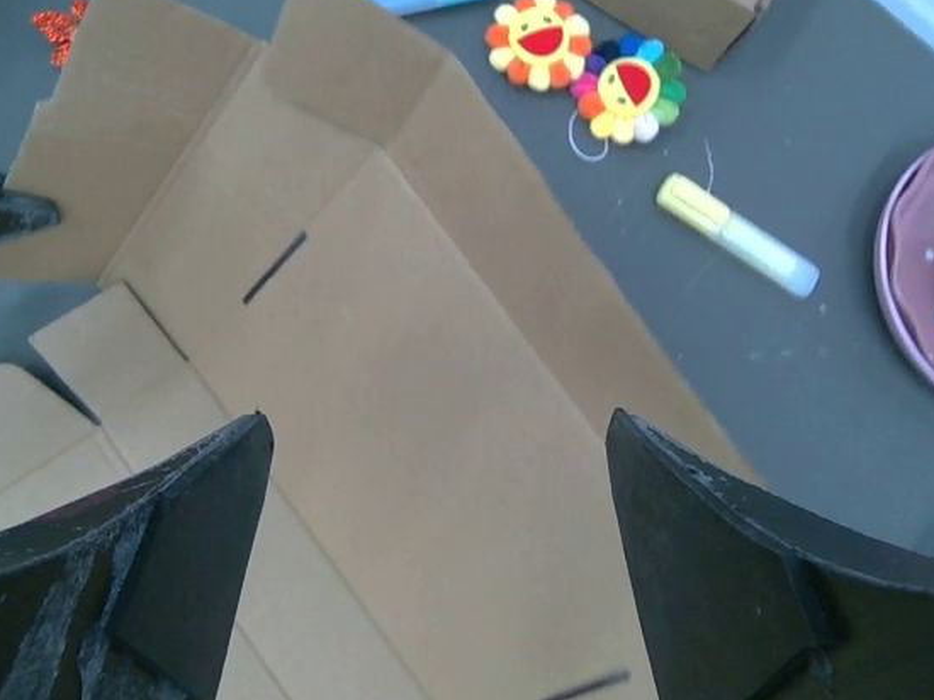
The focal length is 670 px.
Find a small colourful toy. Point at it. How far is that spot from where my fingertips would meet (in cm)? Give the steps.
Where the fingertips would meet: at (438, 429), depth: about 14.9 cm
Small colourful toy: at (535, 36), depth: about 42.3 cm
Ahead = object depth - fingertip depth = 42.3 - 14.9 = 27.4 cm
Right of the fingertips: about 5.5 cm
Down from the fingertips: about -21.3 cm
Straight-line distance = sqrt(ahead^2 + right^2 + down^2) = sqrt(27.4^2 + 5.5^2 + (-21.3)^2) = 35.1 cm
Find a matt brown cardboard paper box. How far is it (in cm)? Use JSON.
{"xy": [309, 204], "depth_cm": 30.9}
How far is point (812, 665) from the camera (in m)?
0.068
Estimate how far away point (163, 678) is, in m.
0.095
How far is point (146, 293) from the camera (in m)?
0.371
